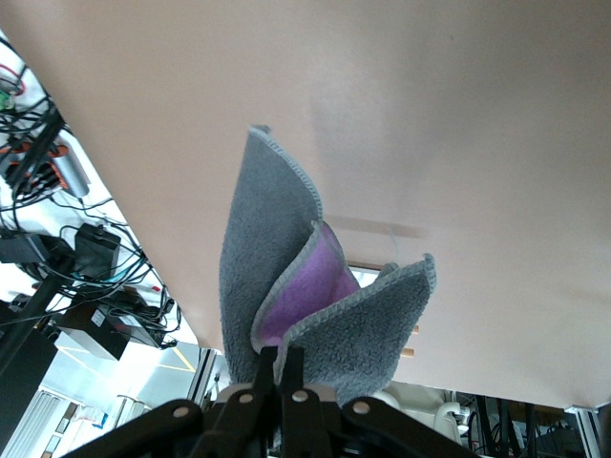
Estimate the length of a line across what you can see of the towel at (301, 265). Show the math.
Actual size ≈ 10.5 cm
Edge pixels: (223, 249), (430, 293)
Size in the image = √((430 − 223)² + (293 − 249)²) = 212 px
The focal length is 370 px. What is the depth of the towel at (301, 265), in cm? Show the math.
Distance = focal length × actual size / size in the image = 370 × 10.5 / 212 = 18.3 cm
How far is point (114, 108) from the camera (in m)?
0.495
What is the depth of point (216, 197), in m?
0.595
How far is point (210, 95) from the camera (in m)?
0.455
